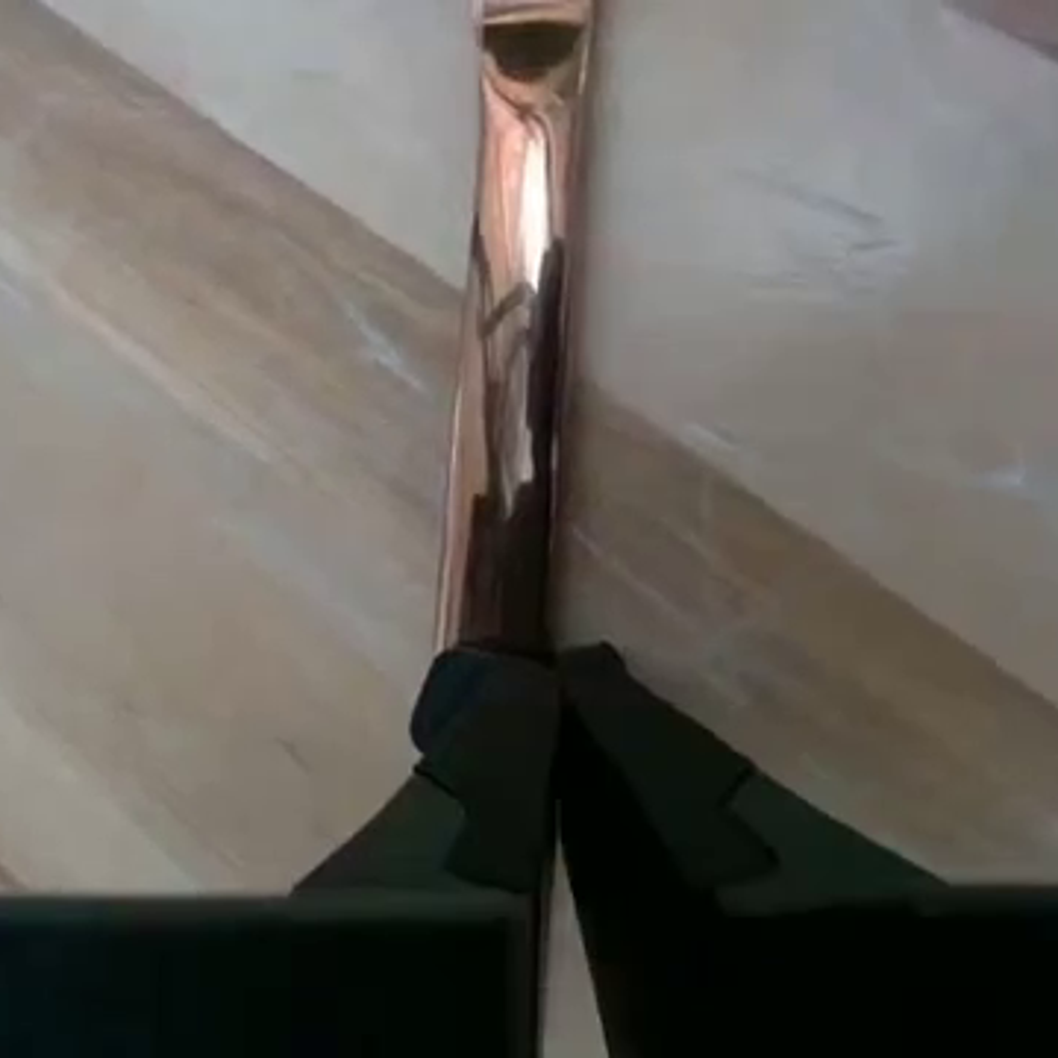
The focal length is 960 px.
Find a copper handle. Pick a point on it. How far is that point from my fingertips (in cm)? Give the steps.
Where the fingertips would meet: at (565, 693), depth ≈ 10.9 cm
Copper handle: at (509, 592), depth ≈ 9.7 cm
Forward = object depth − fingertip depth = 9.7 − 10.9 = -1.2 cm
Right of the fingertips ≈ -0.7 cm
Down from the fingertips ≈ -1.2 cm
Total distance = √(forward² + right² + down²) = √((-1.2)² + (-0.7)² + (-1.2)²) = 1.8 cm
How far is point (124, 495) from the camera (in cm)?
11.4
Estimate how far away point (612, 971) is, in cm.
8.2
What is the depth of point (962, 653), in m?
0.09
